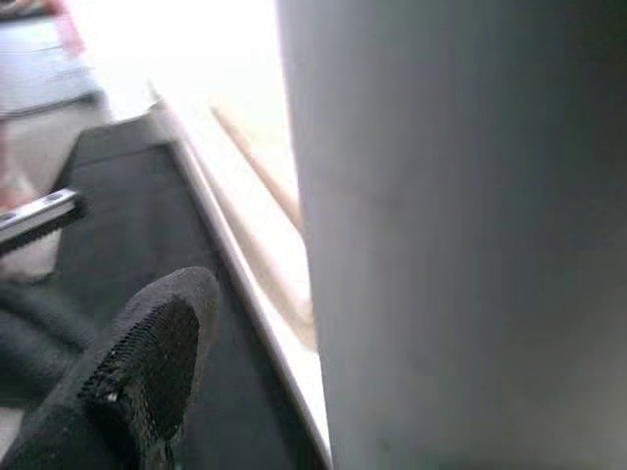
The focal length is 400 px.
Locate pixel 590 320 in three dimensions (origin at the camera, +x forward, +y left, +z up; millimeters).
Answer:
(40, -28, -9)

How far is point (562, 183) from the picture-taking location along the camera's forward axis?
36 millimetres

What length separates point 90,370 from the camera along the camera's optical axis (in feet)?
0.209

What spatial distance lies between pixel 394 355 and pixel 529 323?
0.073 ft

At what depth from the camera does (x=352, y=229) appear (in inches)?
2.22

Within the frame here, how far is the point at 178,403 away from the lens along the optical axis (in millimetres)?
72

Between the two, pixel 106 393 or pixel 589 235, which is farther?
pixel 106 393

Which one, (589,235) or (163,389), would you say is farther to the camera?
(163,389)

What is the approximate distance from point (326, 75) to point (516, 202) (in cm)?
2.9

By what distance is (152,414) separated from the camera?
6.5cm

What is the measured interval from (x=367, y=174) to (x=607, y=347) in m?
0.032

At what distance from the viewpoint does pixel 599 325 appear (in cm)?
4.0

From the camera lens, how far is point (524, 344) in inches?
1.79

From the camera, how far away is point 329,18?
49mm

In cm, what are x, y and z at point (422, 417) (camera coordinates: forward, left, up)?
(6.5, -1.8, -3.1)

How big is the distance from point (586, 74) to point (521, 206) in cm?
1.2

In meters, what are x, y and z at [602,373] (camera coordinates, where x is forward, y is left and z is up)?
(0.044, -0.032, -0.016)

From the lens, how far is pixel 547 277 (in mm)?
40

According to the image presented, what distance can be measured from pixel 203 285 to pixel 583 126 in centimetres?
7.8
